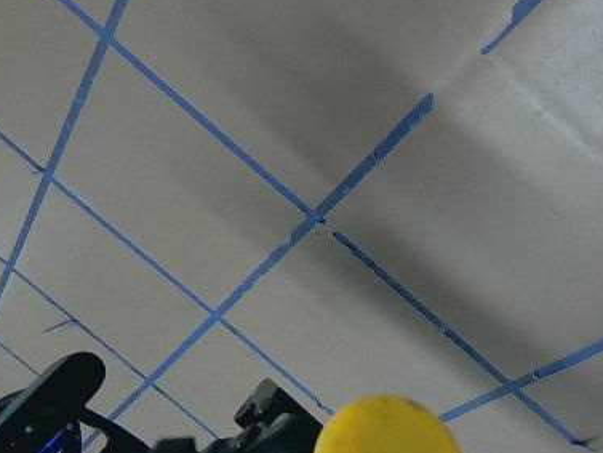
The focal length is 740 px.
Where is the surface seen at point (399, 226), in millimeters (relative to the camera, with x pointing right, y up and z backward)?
(82, 0, -625)

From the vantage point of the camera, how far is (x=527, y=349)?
0.643 metres

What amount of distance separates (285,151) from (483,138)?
181 millimetres

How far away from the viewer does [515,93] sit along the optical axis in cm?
49.1

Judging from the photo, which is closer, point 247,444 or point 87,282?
point 247,444

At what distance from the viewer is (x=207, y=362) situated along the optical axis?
3.058ft

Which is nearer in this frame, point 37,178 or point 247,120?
point 247,120

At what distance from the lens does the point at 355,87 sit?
21.86 inches

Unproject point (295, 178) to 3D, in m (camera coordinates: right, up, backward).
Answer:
(-0.005, 0.042, -0.650)

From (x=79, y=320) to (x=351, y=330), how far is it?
44.0cm

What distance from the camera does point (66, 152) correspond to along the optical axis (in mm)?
795

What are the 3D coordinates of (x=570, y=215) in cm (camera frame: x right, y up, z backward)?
(19.6, 0.8, -53.1)

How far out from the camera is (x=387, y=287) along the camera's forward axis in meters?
0.681

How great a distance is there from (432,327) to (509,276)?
113 mm

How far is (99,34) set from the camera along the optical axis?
0.658 m

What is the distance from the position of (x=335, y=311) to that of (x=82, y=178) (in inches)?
12.01

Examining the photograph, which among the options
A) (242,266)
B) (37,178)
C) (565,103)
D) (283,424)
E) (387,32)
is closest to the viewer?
(283,424)

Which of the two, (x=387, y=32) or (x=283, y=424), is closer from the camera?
(x=283, y=424)

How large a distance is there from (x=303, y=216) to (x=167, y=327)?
0.324m

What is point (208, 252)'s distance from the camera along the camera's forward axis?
2.571ft

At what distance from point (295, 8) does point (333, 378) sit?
431 mm

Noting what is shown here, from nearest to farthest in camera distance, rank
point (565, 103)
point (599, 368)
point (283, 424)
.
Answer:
point (283, 424)
point (565, 103)
point (599, 368)

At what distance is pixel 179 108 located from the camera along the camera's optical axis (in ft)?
2.188
